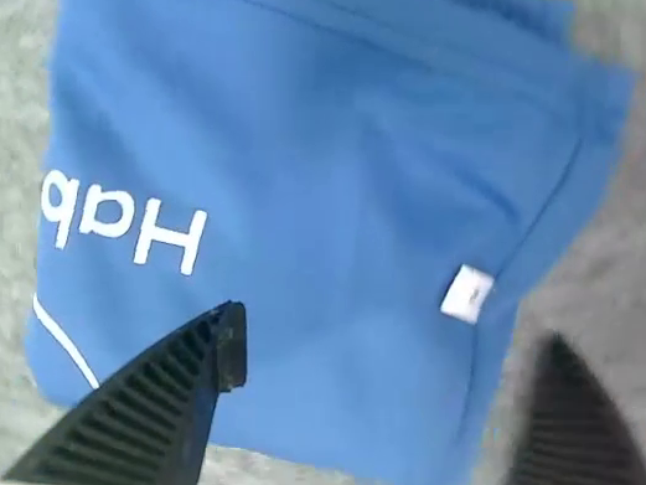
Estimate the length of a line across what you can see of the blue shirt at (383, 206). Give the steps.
True size ≈ 17.1 cm
Edge pixels: (51, 127), (564, 250)
Size in the image = √((564 − 51)² + (250 − 127)²) = 528 px
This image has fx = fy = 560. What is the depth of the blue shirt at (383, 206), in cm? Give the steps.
Distance = focal length × true size / size in the image = 560 × 17.1 / 528 = 18.1 cm
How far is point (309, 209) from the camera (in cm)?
18.3
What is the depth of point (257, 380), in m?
0.20
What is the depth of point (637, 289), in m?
0.19
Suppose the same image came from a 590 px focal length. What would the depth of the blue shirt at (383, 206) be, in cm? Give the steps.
Distance = focal length × true size / size in the image = 590 × 17.1 / 528 = 19.1 cm
